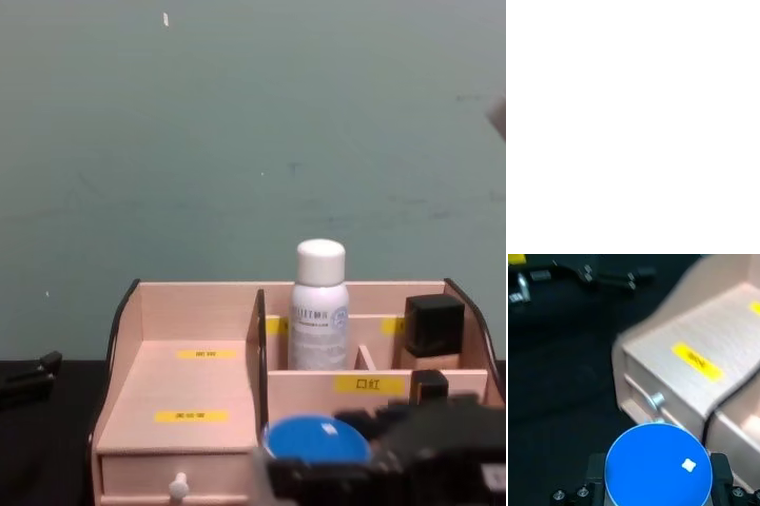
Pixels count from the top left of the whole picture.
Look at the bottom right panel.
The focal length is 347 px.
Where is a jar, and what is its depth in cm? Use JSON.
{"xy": [659, 476], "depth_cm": 15.2}
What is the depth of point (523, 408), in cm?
36.6
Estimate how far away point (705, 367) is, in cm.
28.9
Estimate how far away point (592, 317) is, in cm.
48.2
